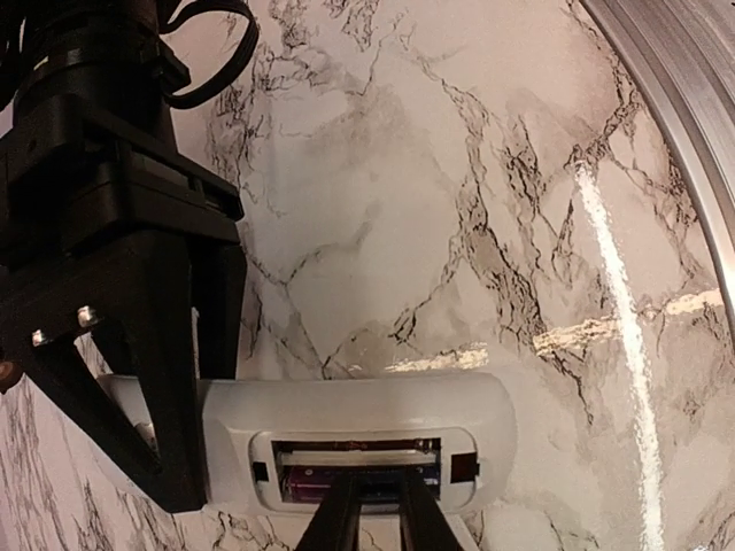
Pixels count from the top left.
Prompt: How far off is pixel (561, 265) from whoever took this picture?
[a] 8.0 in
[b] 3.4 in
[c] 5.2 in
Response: c

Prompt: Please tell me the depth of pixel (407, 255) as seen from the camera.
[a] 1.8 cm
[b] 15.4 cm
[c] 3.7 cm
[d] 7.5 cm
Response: b

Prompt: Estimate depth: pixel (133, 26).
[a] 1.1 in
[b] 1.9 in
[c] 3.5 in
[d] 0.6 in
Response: c

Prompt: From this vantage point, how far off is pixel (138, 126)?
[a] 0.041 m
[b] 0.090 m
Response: b

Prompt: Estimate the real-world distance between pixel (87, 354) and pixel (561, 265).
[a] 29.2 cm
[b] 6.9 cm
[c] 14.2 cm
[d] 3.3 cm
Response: a

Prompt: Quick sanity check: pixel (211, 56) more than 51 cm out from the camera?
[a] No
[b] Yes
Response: a

